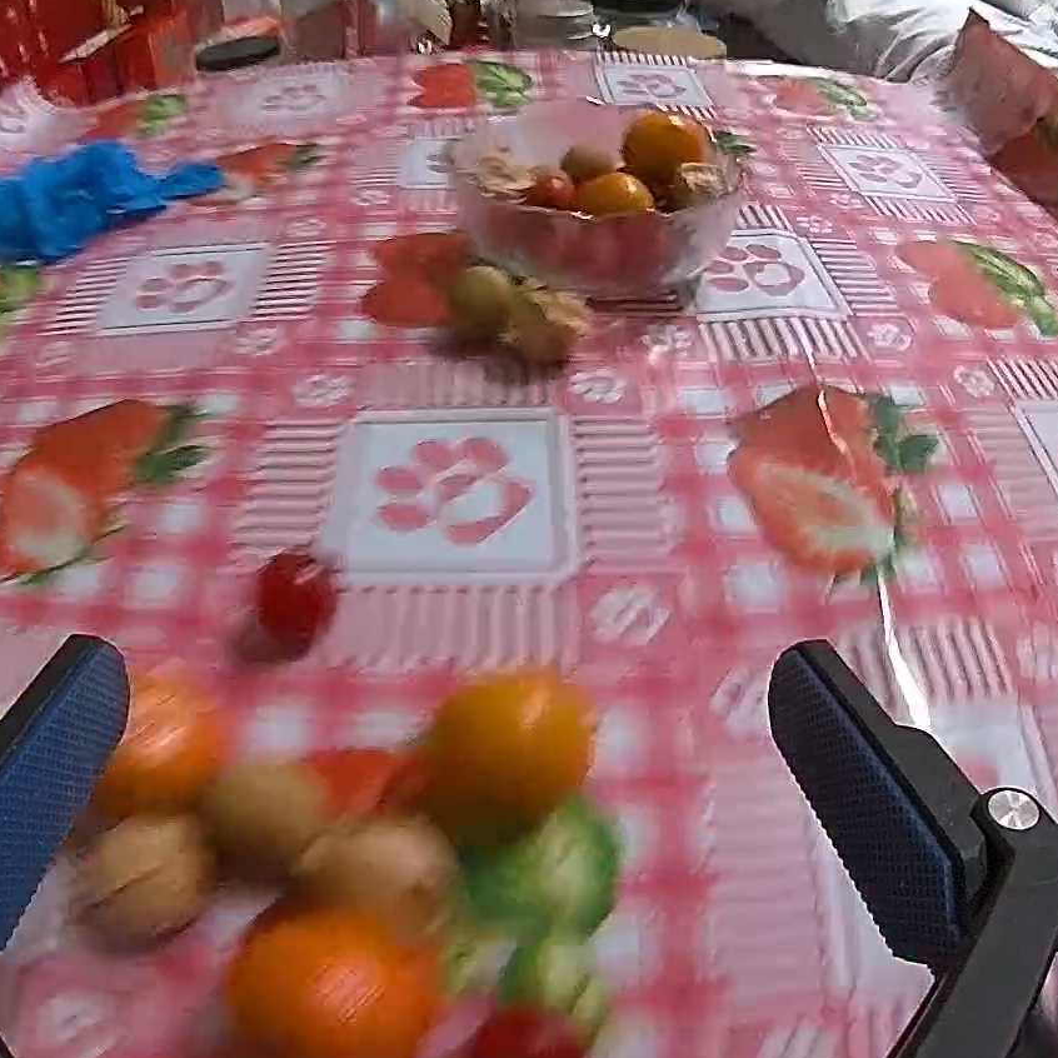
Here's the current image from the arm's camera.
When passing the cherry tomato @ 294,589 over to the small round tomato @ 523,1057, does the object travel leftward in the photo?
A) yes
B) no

B) no

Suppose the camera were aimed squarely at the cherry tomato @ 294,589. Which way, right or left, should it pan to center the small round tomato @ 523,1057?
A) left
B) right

B) right

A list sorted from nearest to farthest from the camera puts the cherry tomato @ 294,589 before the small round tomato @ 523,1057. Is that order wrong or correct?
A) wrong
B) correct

A) wrong

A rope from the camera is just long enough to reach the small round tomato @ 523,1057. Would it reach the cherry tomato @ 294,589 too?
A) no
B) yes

A) no

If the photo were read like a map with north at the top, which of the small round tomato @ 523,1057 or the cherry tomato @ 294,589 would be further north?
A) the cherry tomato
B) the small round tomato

A) the cherry tomato

